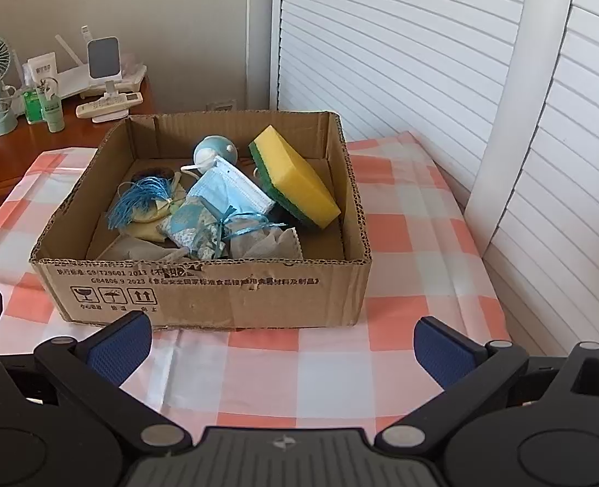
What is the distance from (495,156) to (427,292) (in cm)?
16.8

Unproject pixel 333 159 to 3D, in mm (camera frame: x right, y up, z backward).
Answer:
(38, 94, -453)

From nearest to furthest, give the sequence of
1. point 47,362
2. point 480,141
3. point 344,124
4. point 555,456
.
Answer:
point 555,456
point 47,362
point 480,141
point 344,124

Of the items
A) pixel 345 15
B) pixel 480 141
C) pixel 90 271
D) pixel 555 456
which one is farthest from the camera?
pixel 345 15

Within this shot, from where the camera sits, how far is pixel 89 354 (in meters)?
0.092

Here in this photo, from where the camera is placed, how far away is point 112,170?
16.17 inches

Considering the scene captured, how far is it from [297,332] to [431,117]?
14.49 inches

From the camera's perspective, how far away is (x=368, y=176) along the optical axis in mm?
486

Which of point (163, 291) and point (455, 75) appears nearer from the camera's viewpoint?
point (163, 291)

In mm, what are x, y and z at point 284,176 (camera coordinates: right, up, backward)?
(-12, 54, -329)

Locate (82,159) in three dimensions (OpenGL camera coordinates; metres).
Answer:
(-0.297, 0.112, -0.495)

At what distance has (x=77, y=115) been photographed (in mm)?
669

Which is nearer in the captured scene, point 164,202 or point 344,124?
point 164,202

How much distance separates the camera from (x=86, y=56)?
2.694 feet

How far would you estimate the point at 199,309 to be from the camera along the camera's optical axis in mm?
298

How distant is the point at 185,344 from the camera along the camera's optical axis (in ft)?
1.017

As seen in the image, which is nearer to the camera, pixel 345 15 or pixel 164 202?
pixel 164 202

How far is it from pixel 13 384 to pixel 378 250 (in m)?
0.362

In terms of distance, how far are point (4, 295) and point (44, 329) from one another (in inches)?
2.81

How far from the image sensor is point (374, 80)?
0.631 m

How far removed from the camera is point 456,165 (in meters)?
0.510

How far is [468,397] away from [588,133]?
13.01 inches

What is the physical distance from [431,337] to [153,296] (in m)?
0.220
